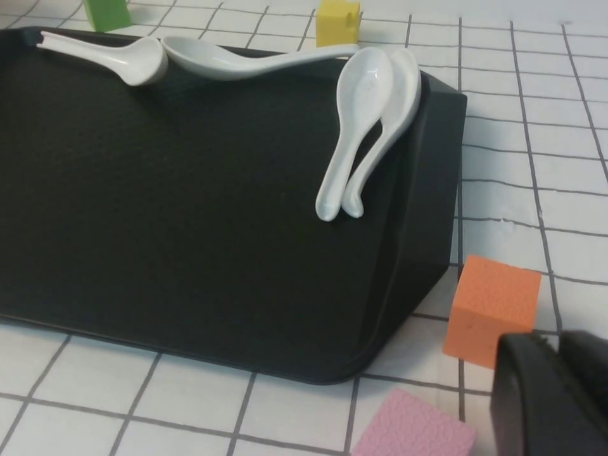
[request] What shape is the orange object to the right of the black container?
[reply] It is shaped like a small cube.
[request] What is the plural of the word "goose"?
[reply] Geese
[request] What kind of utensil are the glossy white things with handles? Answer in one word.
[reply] Spoons
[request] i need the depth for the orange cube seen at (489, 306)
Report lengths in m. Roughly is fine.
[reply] About 0.26 meters.
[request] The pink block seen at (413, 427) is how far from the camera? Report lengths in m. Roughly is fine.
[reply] About 0.22 meters.
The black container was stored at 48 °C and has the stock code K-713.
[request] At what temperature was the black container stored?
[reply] 48 °C
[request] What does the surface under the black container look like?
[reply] It is a white surface marked with a grid of dark lines.
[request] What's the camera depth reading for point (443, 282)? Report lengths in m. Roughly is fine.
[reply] About 0.32 meters.
